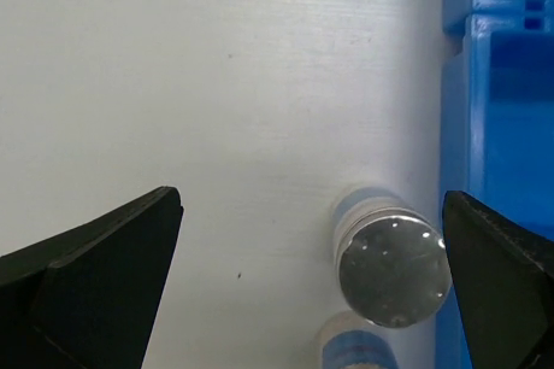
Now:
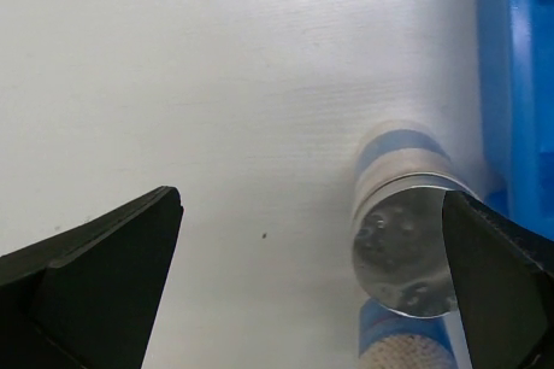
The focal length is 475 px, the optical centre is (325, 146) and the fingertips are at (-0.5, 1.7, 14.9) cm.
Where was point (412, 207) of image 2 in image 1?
[390, 234]
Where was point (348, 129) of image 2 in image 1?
[325, 186]
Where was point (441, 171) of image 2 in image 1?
[414, 211]
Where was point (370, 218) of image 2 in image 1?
[356, 241]
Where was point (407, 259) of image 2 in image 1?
[385, 278]
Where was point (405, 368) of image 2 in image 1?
out of view
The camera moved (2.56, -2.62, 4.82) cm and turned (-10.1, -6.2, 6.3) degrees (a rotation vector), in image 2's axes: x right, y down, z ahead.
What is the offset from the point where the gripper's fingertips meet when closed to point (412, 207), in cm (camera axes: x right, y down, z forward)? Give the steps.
In image 1: (390, 234)
Lens distortion: small
Without the rotation = (390, 234) rotated by (10.1, 6.2, -6.3) degrees = (447, 140)
Disparity in y = 140 - 207 = -67 px
Pixels from centre = 140 - 146 = -6 px
Depth = (focal length * move down - pixels from centre * move ahead) / disparity = (475 * (-2.62) - (-6) * 4.82) / (-67) = (-1244.5 - (-28.92)) / (-67) = -1215.58 / (-67) = 18.1 cm
Right of the camera = (x - centre x) * depth / focal length = (412 - 325) * 18.1 / 475 = 3.3 cm
Down from the camera = (y - centre y) * depth / focal length = (207 - 146) * 18.1 / 475 = 2.3 cm
Offset = (right, down, depth) - fingertips = (3.3, 2.3, 18.1) - (-0.5, 1.7, 14.9) = (3.8, 0.6, 3.2) cm
Would closing now pinch that exact spot? no
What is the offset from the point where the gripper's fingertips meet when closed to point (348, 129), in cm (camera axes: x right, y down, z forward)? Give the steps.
In image 1: (325, 186)
Lens distortion: small
Without the rotation = (325, 186) rotated by (10.1, 6.2, -6.3) degrees = (376, 99)
Disparity in y = 99 - 129 = -30 px
Pixels from centre = 99 - 146 = -47 px
Depth = (focal length * move down - pixels from centre * move ahead) / disparity = (475 * (-2.62) - (-47) * 4.82) / (-30) = (-1244.5 - (-226.54)) / (-30) = -1017.96 / (-30) = 33.9 cm
Right of the camera = (x - centre x) * depth / focal length = (348 - 325) * 33.9 / 475 = 1.6 cm
Down from the camera = (y - centre y) * depth / focal length = (129 - 146) * 33.9 / 475 = -1.2 cm
Offset = (right, down, depth) - fingertips = (1.6, -1.2, 33.9) - (-0.5, 1.7, 14.9) = (2.1, -2.9, 19.0) cm
Would closing now pinch that exact spot? no
